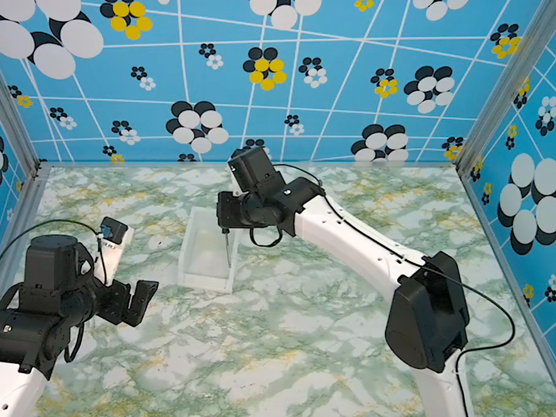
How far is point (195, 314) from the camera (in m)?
0.954
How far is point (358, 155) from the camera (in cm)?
124.7
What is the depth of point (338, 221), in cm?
61.9
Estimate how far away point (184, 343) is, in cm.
91.3
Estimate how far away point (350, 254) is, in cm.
59.9
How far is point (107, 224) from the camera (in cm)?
64.2
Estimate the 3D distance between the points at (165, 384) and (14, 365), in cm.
44.1
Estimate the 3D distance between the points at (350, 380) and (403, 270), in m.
0.408
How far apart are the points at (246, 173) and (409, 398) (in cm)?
52.8
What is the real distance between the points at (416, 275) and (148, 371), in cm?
55.6
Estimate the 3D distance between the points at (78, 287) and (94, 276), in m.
0.036
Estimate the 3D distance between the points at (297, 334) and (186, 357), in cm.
23.0
